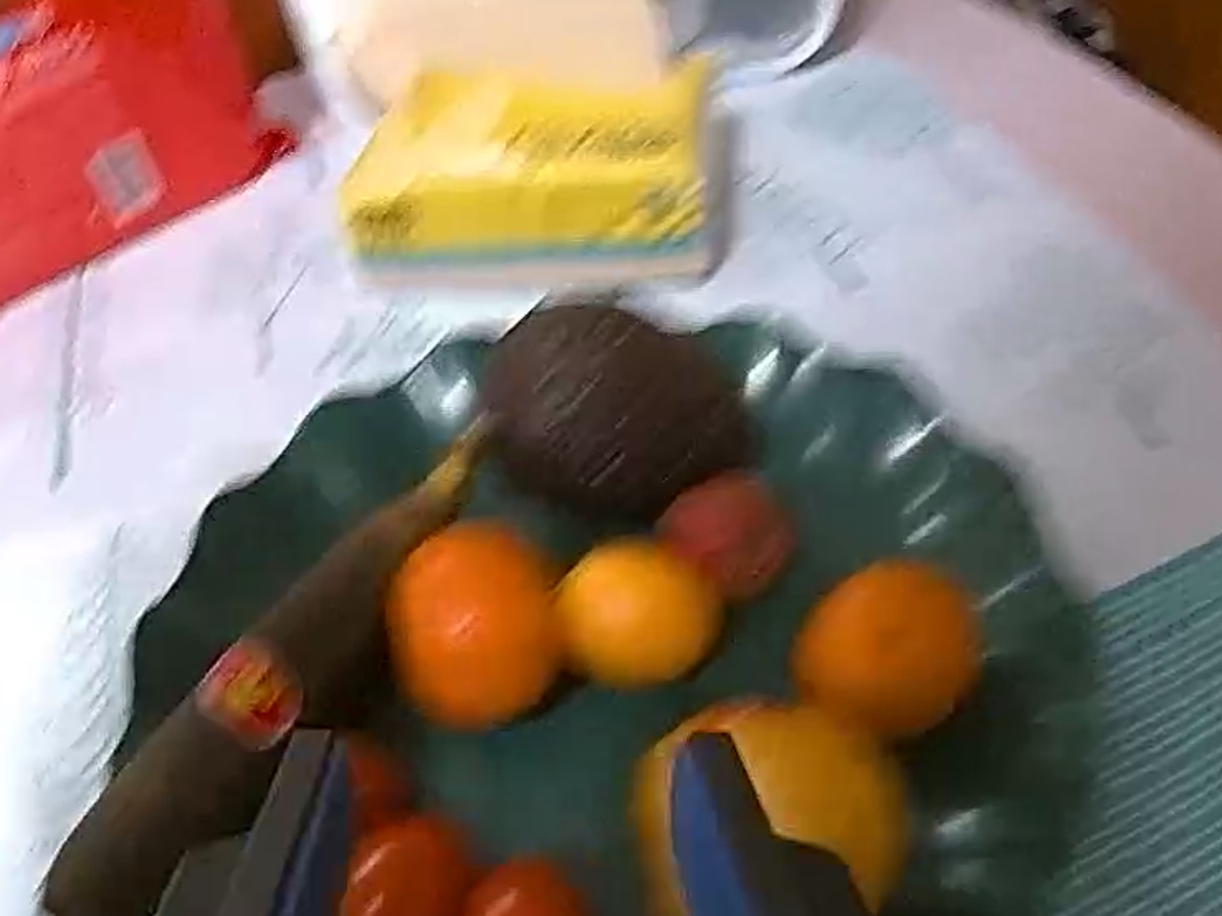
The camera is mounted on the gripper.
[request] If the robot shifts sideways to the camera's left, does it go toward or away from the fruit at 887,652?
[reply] Away from.
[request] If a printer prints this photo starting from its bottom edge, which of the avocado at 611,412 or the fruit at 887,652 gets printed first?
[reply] The fruit.
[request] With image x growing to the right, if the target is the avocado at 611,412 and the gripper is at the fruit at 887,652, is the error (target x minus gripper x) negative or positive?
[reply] Negative.
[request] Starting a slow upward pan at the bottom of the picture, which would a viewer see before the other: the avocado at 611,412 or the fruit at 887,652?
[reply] The fruit.
